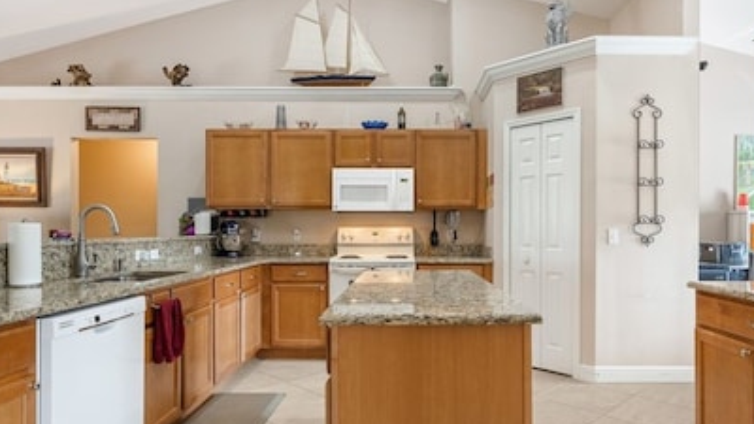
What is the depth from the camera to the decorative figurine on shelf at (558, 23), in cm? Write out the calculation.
Edges: (557, 1), (557, 45)
Real span parallel to the image plane ≈ 37.6 cm
Span in the image = 45 - 1 = 44 px
Focal length ≈ 490 px
Distance = focal length × real span / span in the image = 490 × 37.6 / 44 = 418.7 cm
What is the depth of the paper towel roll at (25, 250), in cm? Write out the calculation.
Edges: (24, 220), (24, 287)
Real span parallel to the image plane ≈ 31.1 cm
Span in the image = 287 - 220 = 67 px
Distance = focal length × real span / span in the image = 490 × 31.1 / 67 = 227.4 cm
